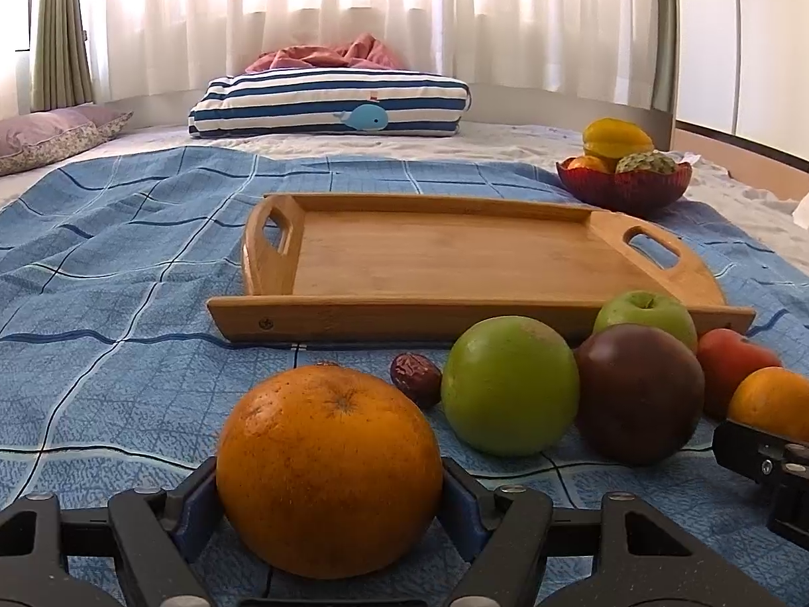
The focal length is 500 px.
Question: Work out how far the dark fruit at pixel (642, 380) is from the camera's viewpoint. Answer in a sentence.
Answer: The distance between the lens and the dark fruit at pixel (642, 380) is 0.167 m.

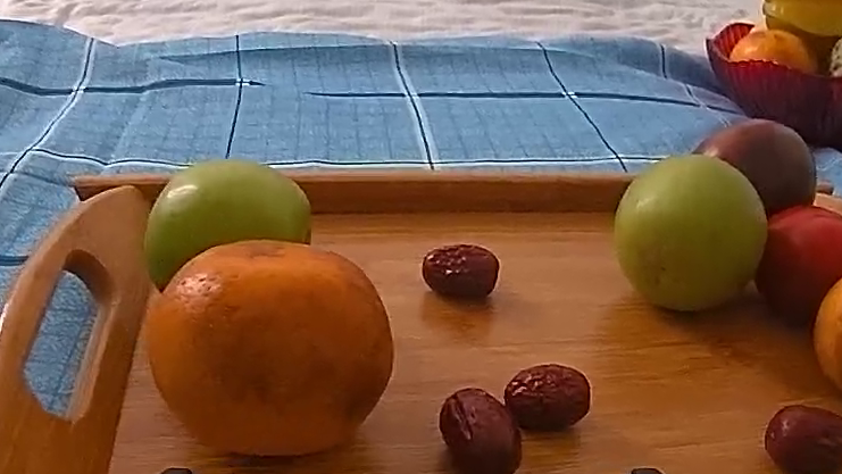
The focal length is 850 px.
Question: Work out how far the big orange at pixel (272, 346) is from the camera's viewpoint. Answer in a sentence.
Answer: The distance between the lens and the big orange at pixel (272, 346) is 0.205 m.

